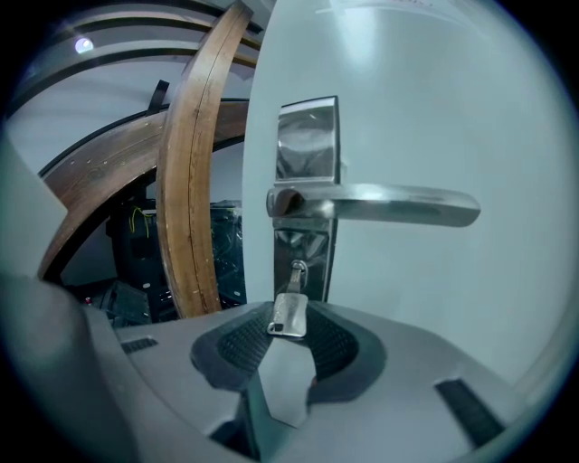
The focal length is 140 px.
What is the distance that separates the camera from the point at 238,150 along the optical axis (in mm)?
2043

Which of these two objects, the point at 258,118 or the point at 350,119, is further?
the point at 258,118

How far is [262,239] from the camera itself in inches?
6.65

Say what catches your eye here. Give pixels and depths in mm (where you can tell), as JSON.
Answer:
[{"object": "handle", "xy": [398, 205]}, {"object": "keyhole", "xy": [296, 269], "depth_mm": 146}, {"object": "silver key", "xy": [288, 315], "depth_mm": 100}]

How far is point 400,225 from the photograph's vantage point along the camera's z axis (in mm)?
104

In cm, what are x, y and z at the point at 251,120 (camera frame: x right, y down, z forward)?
(-5.4, -15.5, 15.2)

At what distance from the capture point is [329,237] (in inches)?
4.98

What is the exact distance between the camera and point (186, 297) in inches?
14.31

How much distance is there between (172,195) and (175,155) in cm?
11.8

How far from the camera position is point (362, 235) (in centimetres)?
12.0

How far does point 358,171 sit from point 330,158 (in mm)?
29

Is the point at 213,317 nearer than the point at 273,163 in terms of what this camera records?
Yes

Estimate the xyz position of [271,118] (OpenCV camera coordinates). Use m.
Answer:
(-0.024, -0.144, 0.139)

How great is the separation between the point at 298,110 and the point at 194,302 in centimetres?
57.7

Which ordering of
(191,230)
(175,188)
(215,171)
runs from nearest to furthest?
(175,188), (191,230), (215,171)

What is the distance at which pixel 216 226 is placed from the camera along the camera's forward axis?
85.2 cm

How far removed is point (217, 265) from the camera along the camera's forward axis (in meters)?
0.921

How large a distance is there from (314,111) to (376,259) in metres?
0.163
